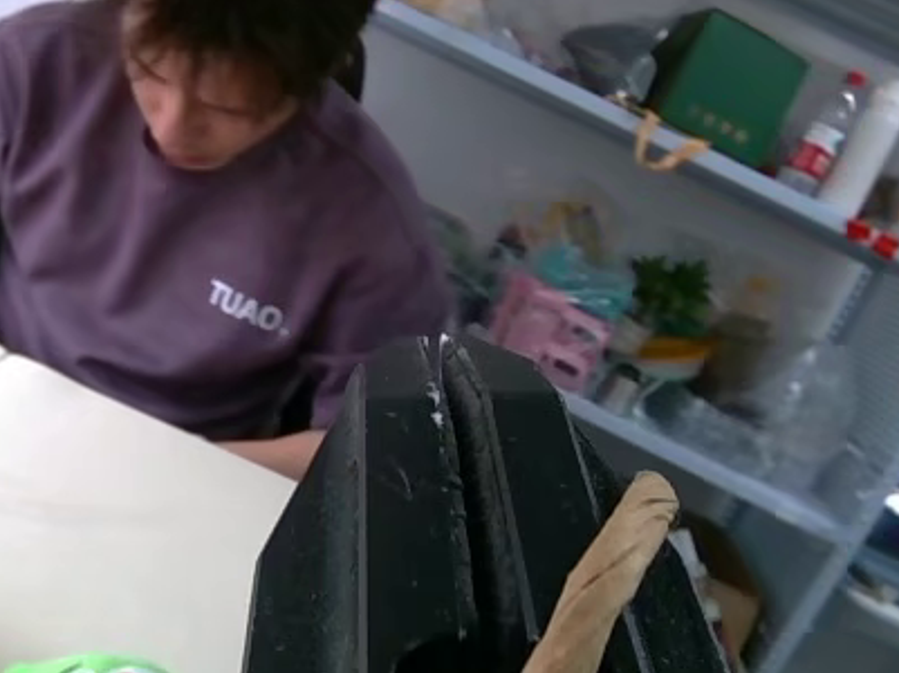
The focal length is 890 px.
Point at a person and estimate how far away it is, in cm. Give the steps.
Location: (180, 223)
Edges: (2, 20), (424, 217)
Size in the image = √((424 - 2)² + (217 - 20)²) = 466 px
True size ≈ 45.0 cm
Distance from the camera = focal length · true size / size in the image = 890 · 45.0 / 466 = 85.9 cm
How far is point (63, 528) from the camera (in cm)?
49.4
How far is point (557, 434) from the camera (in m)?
0.071
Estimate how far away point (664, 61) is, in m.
1.510
